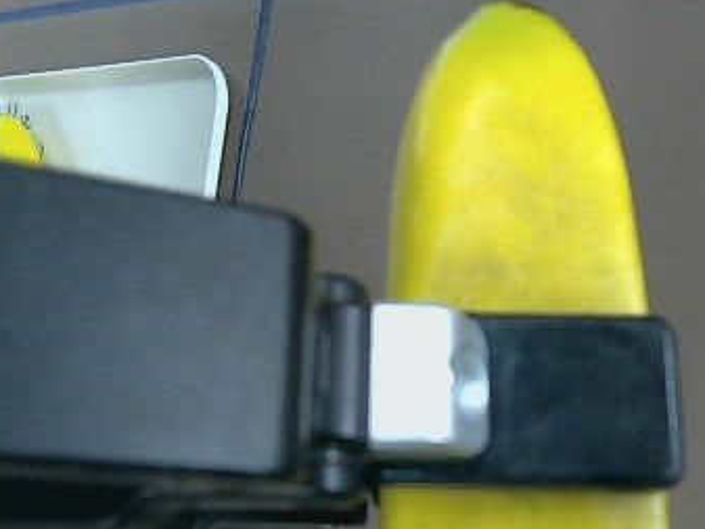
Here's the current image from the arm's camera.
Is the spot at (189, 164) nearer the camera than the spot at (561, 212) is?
no
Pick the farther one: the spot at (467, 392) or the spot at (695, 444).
Looks like the spot at (695, 444).
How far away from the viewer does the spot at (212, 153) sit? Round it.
About 63 cm from the camera.
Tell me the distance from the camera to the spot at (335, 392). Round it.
The spot at (335, 392) sits about 10 cm away.
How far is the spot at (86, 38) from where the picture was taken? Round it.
Roughly 77 cm.
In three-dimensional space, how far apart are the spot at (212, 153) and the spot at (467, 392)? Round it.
About 55 cm, straight-line.
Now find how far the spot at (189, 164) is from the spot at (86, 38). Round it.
Roughly 19 cm.
